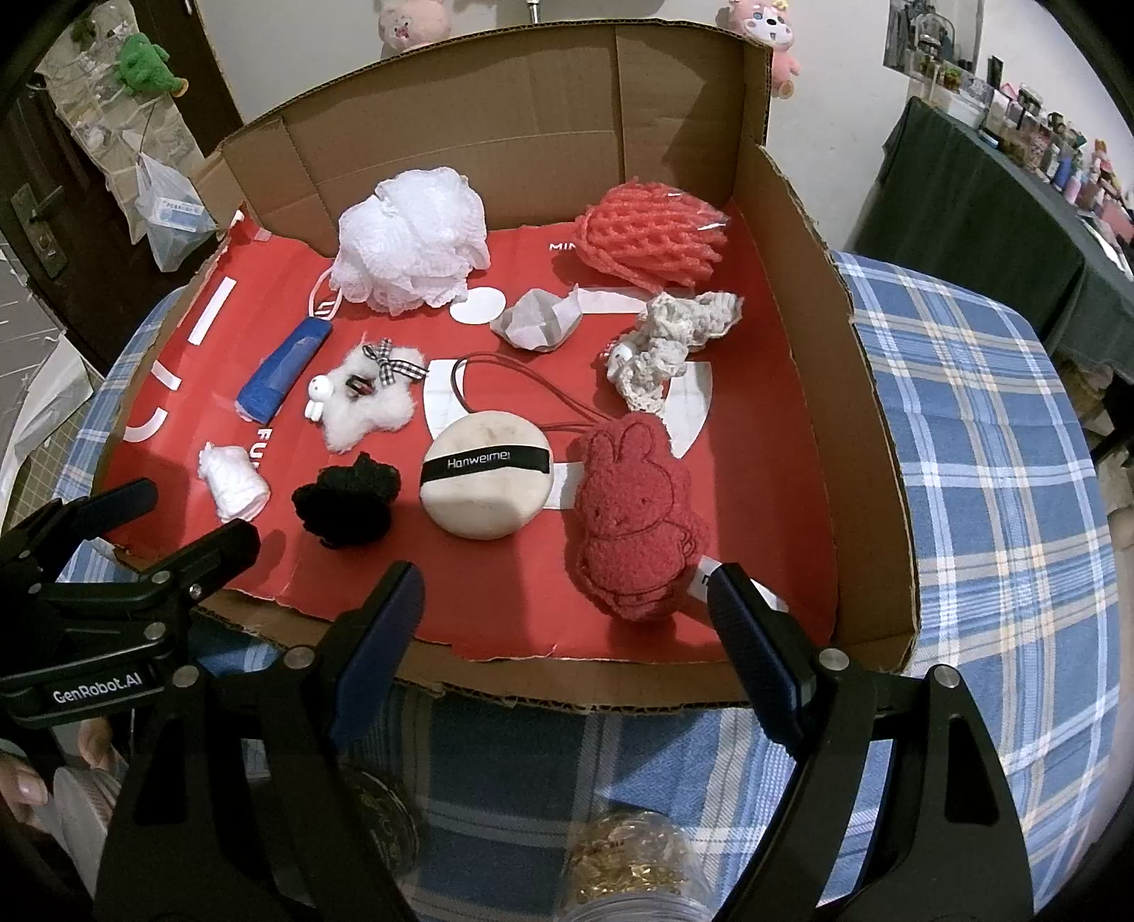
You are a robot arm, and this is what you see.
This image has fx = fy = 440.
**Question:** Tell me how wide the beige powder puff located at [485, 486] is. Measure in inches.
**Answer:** 2.1 inches

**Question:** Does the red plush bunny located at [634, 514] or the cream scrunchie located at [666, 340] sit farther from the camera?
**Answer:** The cream scrunchie

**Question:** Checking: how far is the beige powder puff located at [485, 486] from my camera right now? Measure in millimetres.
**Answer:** 164 millimetres

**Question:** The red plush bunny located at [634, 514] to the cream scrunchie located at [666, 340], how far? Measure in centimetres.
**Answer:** 6.9 centimetres

